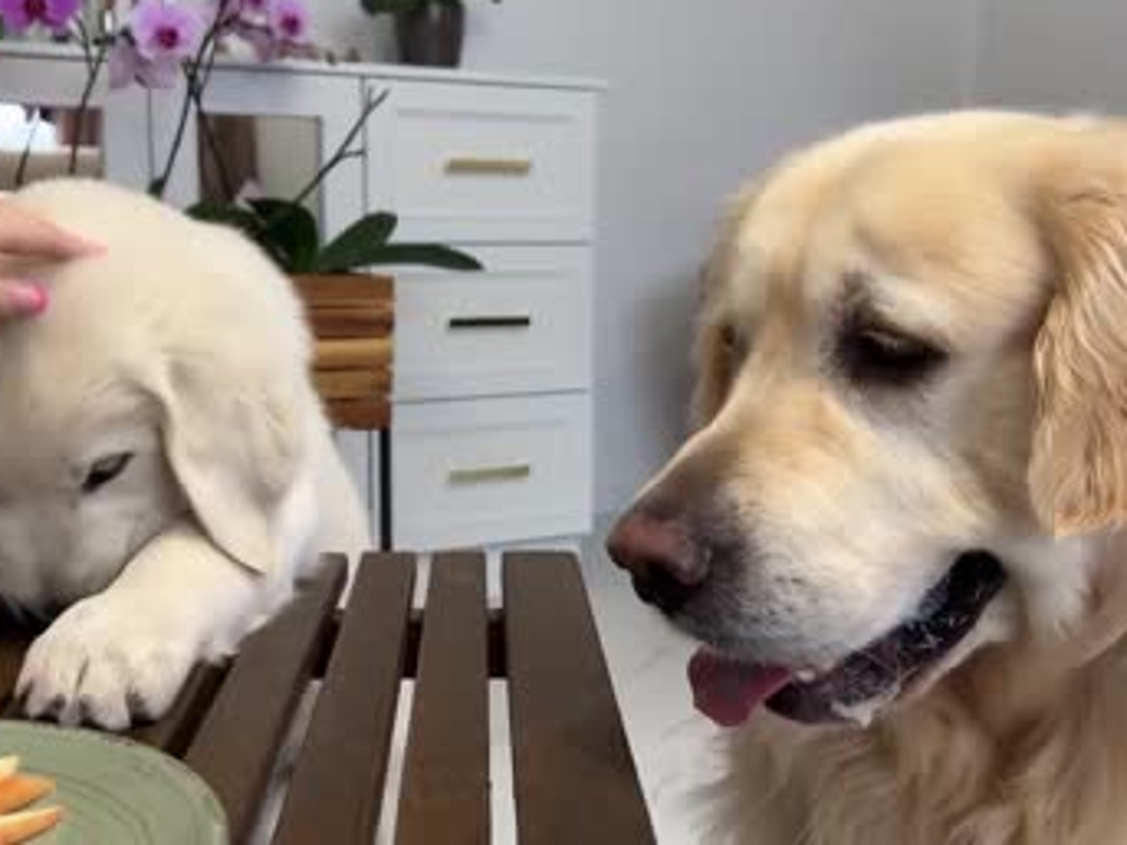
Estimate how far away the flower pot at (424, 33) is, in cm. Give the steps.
Endpoints: (393, 33), (464, 33)
Actual span ≈ 14.5 cm
Span in pixels = 464 - 393 = 71 px
Focal length ≈ 1470 px
Distance from the camera = focal length · actual span / span in pixels = 1470 · 14.5 / 71 = 300.2 cm
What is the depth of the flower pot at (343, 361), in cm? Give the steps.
Endpoints: (344, 274), (344, 428)
Actual span ≈ 24.0 cm
Span in pixels = 428 - 274 = 154 px
Distance from the camera = focal length · actual span / span in pixels = 1470 · 24.0 / 154 = 229.1 cm
